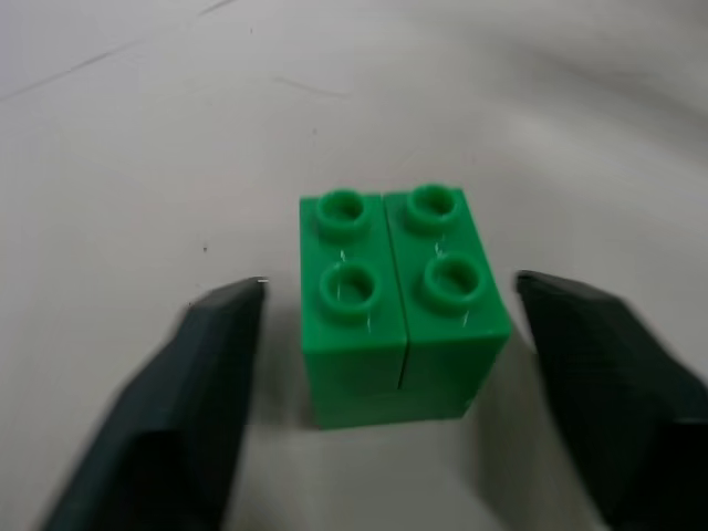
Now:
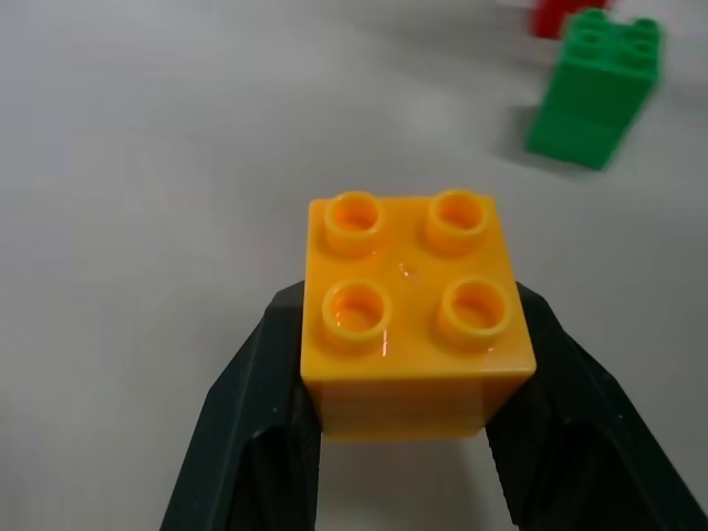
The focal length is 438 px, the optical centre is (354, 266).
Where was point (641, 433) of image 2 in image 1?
on the gripper
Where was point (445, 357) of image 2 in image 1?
moved
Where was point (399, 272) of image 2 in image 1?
moved
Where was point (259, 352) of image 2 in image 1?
on the gripper
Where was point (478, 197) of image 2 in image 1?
moved
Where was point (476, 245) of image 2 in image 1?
moved
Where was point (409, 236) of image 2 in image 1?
moved
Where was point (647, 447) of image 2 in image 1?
on the gripper
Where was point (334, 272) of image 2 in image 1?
moved
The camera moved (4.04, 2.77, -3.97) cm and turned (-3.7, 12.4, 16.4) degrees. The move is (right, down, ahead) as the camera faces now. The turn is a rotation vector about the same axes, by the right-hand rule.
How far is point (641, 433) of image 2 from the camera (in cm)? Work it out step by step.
Match in image 1: it moves with the camera, so can't triangulate
Depth ≈ 5.8 cm
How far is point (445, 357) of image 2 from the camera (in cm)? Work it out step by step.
Match in image 1: it moved, so can't triangulate
Depth ≈ 6.3 cm
